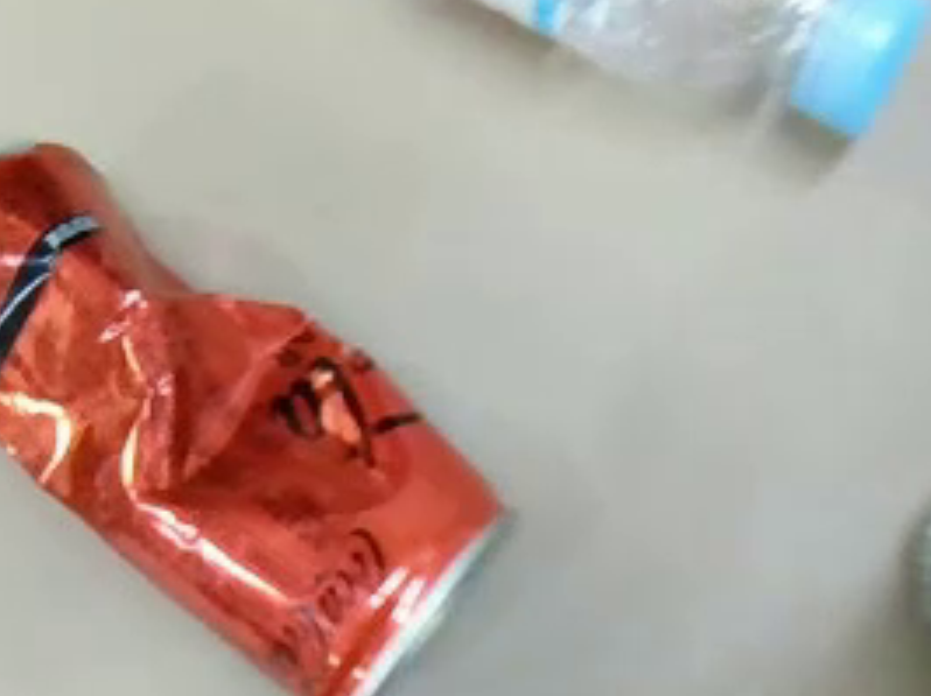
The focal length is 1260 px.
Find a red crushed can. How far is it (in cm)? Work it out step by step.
Position in the image: (190, 424)
Opposite edges: (89, 522), (268, 302)
Size in the image = √((268 − 89)² + (522 − 302)²) = 284 px
Physical size ≈ 5.2 cm
Depth = focal length × physical size ÷ size in the image = 1260 × 5.2 ÷ 284 = 23.1 cm
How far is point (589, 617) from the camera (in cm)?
24.7
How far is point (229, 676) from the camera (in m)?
0.256
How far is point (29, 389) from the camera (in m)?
0.224
